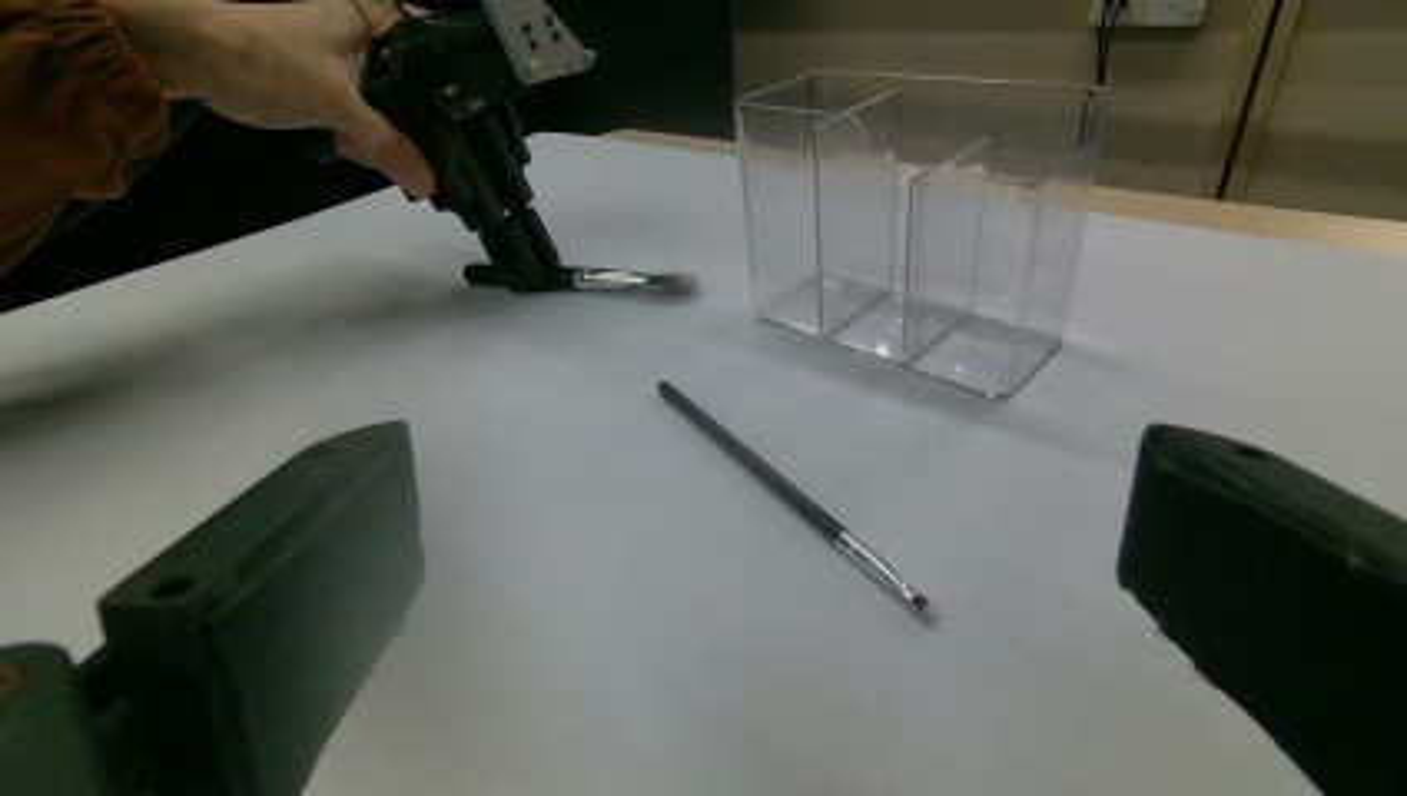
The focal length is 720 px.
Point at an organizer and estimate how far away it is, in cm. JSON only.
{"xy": [920, 174], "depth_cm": 24.6}
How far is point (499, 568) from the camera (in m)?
0.230
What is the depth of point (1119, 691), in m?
0.172
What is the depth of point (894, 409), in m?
0.275
